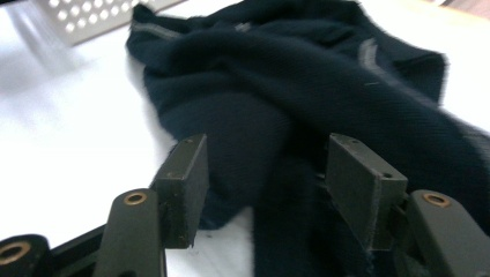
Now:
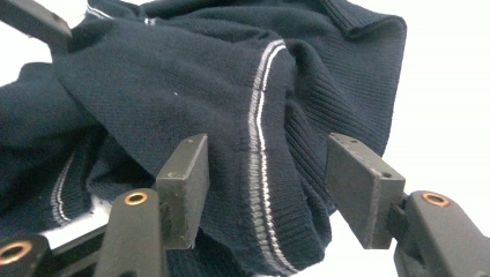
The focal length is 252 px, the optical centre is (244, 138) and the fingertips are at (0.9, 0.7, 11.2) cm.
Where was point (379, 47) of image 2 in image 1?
[419, 83]
